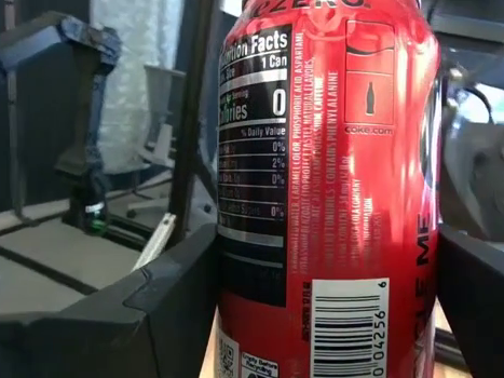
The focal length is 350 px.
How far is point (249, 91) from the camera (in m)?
0.084
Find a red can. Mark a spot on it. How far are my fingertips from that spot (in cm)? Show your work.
Where the fingertips would meet: at (335, 242), depth ≈ 10.9 cm
Red can: at (330, 55), depth ≈ 7.8 cm
Ahead = object depth - fingertip depth = 7.8 - 10.9 = -3.1 cm
Right of the fingertips ≈ -0.4 cm
Down from the fingertips ≈ -4.7 cm
Total distance = √(ahead² + right² + down²) = √((-3.1)² + (-0.4)² + (-4.7)²) = 5.6 cm
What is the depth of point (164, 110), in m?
2.845
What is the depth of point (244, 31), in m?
0.087
